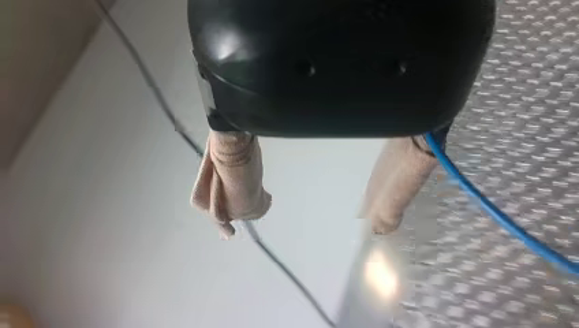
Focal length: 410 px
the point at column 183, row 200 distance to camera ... 4.7 feet
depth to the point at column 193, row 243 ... 4.4 feet
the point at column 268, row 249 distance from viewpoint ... 4.1 feet
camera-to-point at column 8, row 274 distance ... 5.4 feet
